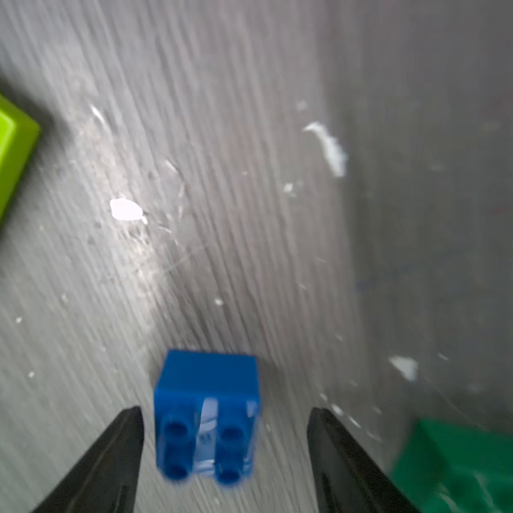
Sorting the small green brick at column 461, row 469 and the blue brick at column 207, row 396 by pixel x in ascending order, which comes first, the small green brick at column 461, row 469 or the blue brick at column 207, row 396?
the blue brick
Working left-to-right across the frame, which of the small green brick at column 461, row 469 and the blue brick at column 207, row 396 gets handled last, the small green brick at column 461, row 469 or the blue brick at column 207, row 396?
the small green brick
